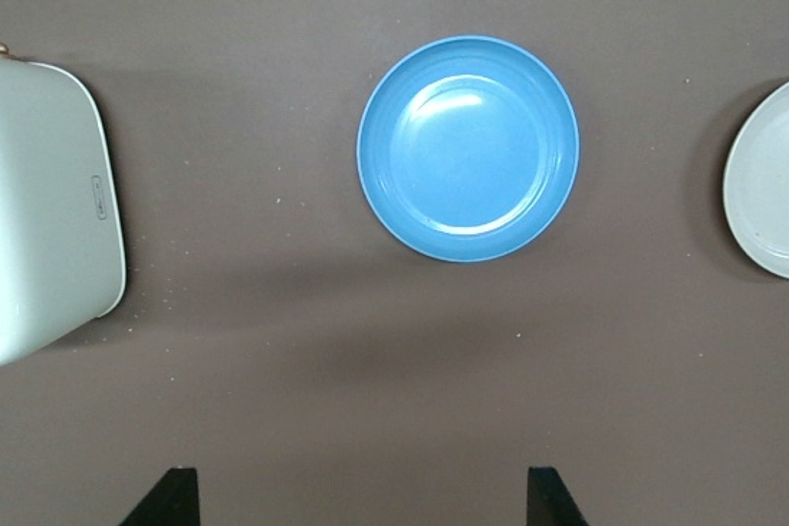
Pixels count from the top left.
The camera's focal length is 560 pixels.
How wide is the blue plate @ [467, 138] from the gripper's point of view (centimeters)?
Roughly 19.9 centimeters.
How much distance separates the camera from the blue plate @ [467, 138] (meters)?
Roughly 0.508 meters.
